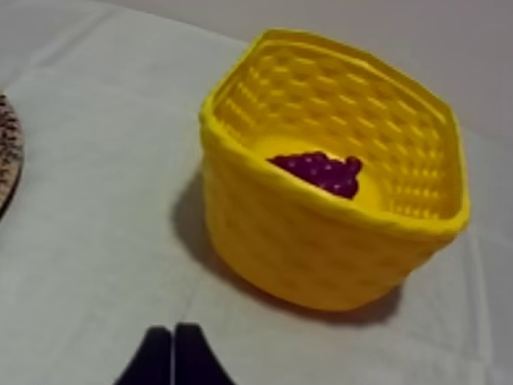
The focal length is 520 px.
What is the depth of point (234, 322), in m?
0.323
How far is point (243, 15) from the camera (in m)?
0.606
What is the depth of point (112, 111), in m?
0.453
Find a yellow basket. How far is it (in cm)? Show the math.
Location: (302, 259)
Opposite edges: (210, 92), (432, 256)
Apparent span = sqrt((432 - 210)^2 + (256 - 92)^2) = 276 px
Actual span: about 16.7 cm
Depth = focal length * actual span / apparent span = 520 * 16.7 / 276 = 31.5 cm
